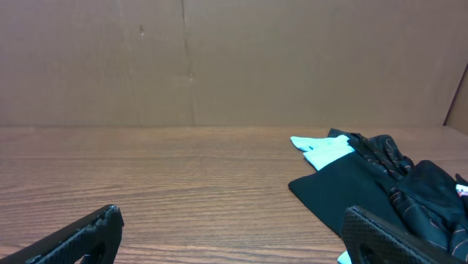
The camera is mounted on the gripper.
Query: If a marble started at the light-blue garment at (324, 149) and rolled straight toward the left edge of the photo, would it cross the photo's centre line? Return JSON.
Result: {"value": "yes"}
Query: Which half of the photo should I crop off to keep the part of the black garment at (341, 187), left or right? Return JSON.
Result: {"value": "left"}
